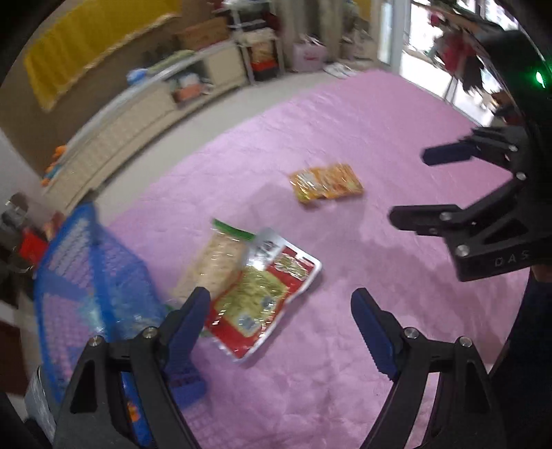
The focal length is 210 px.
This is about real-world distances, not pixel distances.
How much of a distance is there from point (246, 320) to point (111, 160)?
1.475 meters

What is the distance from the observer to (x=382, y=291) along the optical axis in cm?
20.2

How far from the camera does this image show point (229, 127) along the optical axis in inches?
42.84

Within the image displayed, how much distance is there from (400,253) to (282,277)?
140 millimetres

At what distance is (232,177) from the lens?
12.09 inches

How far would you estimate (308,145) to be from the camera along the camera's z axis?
1.043 ft

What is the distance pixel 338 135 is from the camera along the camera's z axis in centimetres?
32.1

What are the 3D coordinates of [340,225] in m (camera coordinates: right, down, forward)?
(0.073, -0.008, 0.246)

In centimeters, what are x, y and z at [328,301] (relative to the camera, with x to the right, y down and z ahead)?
(5.0, 7.2, 20.8)

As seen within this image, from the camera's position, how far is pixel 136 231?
29.0 centimetres

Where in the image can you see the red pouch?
(262,294)

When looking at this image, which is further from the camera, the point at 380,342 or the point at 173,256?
the point at 173,256

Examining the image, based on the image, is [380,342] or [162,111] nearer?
[380,342]

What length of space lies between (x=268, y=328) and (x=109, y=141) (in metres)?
1.465

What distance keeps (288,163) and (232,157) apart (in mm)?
97

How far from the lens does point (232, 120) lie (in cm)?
112.2

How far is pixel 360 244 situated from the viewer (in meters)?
0.231

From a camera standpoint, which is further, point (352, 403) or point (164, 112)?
point (164, 112)
